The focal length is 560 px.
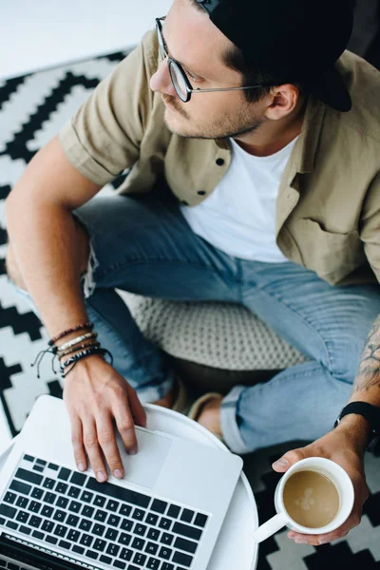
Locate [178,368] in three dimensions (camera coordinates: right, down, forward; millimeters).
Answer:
(-33, 230, 1565)

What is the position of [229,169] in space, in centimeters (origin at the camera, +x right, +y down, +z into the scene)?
(8, -24, 118)

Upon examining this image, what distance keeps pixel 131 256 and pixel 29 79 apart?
111 centimetres

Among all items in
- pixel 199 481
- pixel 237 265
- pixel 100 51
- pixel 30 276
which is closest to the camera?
pixel 199 481

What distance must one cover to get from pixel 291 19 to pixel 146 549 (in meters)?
0.86

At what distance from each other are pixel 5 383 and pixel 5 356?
0.08 m

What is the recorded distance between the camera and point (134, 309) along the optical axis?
1.56 m

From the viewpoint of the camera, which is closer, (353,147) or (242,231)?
(353,147)

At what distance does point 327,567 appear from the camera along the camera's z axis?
52.4 inches

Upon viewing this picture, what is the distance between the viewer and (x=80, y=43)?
2123 mm

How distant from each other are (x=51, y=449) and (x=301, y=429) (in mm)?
573

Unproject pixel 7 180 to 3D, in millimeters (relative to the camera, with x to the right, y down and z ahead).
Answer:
(-604, -343, 1864)

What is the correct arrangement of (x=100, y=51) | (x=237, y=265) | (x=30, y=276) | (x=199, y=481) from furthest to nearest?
(x=100, y=51), (x=237, y=265), (x=30, y=276), (x=199, y=481)

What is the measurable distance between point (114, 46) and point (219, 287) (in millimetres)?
1204

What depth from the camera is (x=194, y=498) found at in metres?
0.96

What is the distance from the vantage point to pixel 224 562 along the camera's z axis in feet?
3.05

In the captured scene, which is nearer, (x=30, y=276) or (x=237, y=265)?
(x=30, y=276)

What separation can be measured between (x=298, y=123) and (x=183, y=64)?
10.6 inches

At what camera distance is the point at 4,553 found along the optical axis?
0.93m

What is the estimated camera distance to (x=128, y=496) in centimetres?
97

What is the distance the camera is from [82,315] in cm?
115

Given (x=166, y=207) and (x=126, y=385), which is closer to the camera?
(x=126, y=385)

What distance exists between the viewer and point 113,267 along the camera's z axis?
4.33ft
